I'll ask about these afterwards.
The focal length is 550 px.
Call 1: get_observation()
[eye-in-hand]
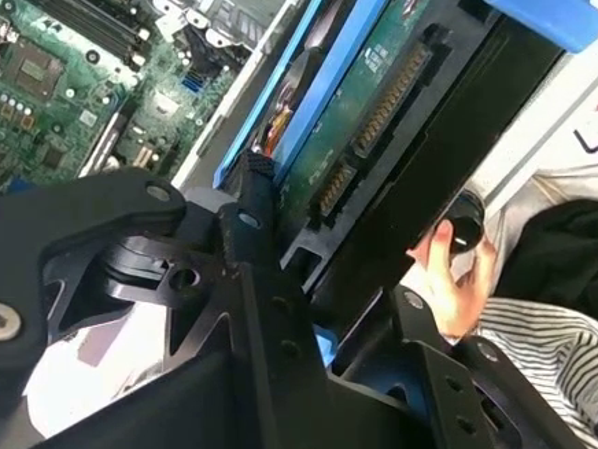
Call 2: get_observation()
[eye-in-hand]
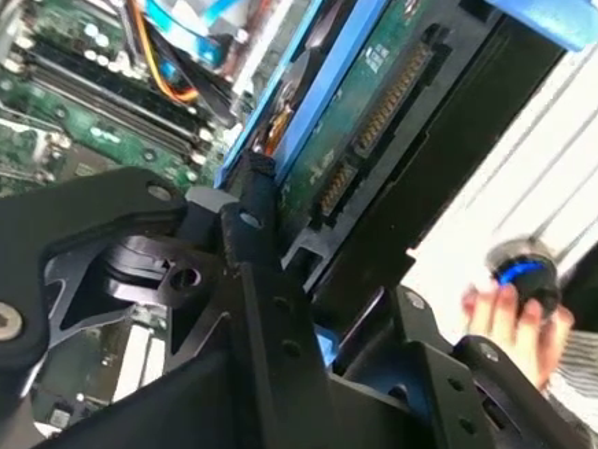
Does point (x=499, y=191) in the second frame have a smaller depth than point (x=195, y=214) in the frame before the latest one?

No.

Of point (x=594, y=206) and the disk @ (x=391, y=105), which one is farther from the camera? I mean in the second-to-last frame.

Point (x=594, y=206).

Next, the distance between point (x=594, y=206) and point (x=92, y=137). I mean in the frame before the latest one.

Around 67.5 centimetres.

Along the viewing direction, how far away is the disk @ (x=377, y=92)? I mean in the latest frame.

Around 11.6 centimetres.

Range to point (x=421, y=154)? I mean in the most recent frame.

Around 11.6 centimetres.

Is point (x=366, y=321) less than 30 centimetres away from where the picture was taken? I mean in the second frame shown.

Yes.

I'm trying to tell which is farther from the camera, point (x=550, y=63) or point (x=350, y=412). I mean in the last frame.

Point (x=550, y=63).

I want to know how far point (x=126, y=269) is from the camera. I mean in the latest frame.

Around 10.4 centimetres.

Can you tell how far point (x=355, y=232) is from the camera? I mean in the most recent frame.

Around 12.4 centimetres.

